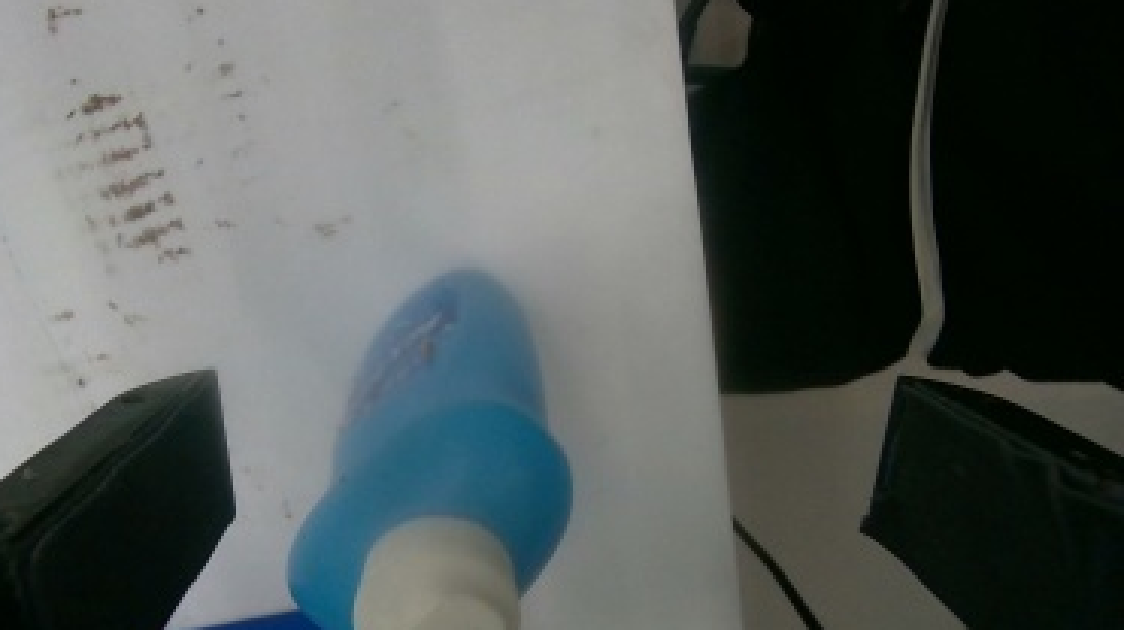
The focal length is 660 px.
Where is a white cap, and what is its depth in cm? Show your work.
Pixel: (434, 610)
Endpoints: (355, 605), (516, 605)
Size in pixels = 516 - 355 = 161 px
Actual size ≈ 3.1 cm
Depth = focal length × actual size / size in pixels = 660 × 3.1 / 161 = 12.7 cm
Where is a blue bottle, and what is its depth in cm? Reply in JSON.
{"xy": [431, 534], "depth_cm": 13.1}
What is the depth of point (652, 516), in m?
0.34
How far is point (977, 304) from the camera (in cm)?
34.6
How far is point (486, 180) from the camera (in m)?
0.28
